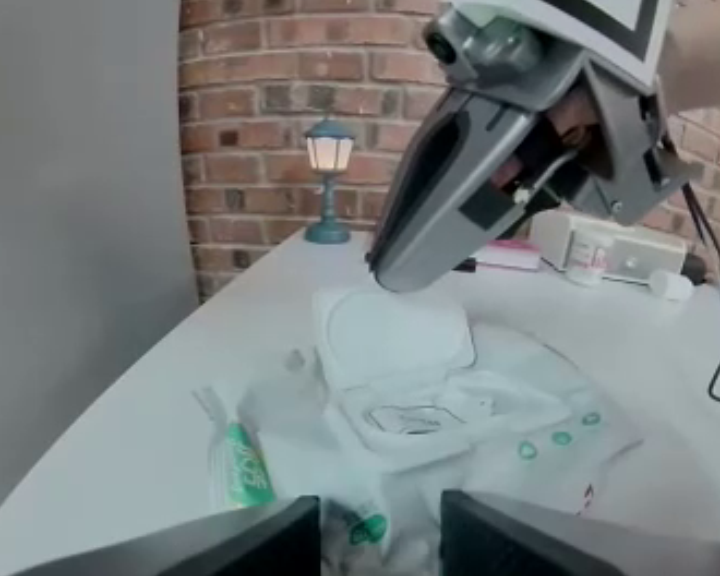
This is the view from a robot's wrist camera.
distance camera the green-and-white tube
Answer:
105 mm.
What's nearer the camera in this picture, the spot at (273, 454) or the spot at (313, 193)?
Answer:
The spot at (273, 454).
